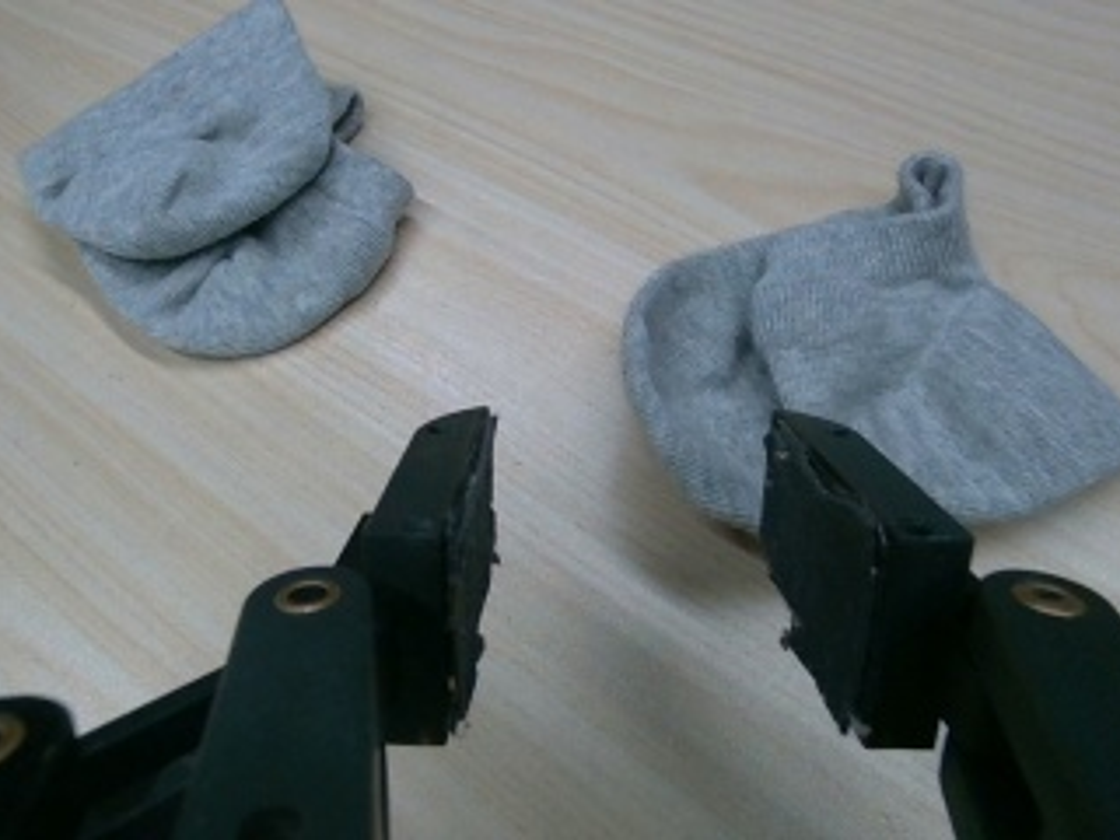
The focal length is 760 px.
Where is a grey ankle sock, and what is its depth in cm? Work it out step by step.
Location: (201, 148)
Edge pixels: (68, 233), (314, 71)
Size in the image = √((314 − 68)² + (233 − 71)²) = 295 px
Actual size ≈ 6.8 cm
Distance = focal length × actual size / size in the image = 760 × 6.8 / 295 = 17.5 cm
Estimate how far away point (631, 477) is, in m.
0.151
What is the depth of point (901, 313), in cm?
15.3
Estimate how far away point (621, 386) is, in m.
0.163
